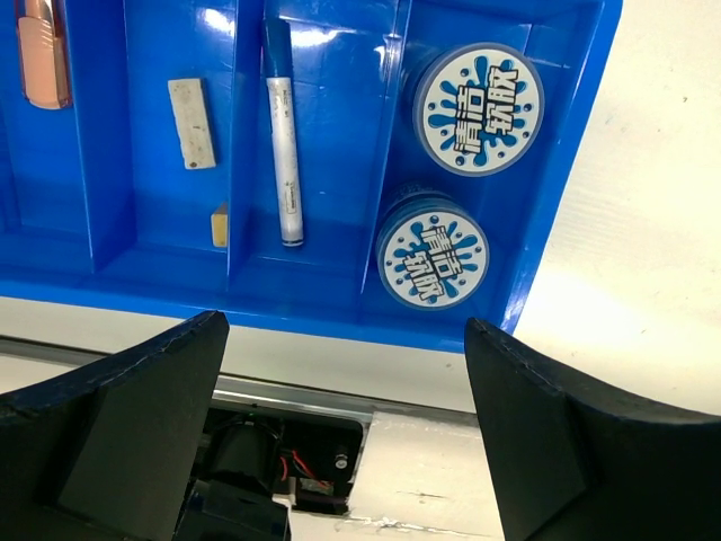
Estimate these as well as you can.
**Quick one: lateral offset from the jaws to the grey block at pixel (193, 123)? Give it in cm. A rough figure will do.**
10 cm left

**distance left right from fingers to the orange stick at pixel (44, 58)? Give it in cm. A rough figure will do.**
18 cm left

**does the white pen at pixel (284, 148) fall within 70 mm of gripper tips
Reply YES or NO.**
NO

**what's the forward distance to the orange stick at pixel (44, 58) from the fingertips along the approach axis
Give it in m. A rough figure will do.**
0.17 m

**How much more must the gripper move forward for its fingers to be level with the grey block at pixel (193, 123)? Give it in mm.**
165 mm

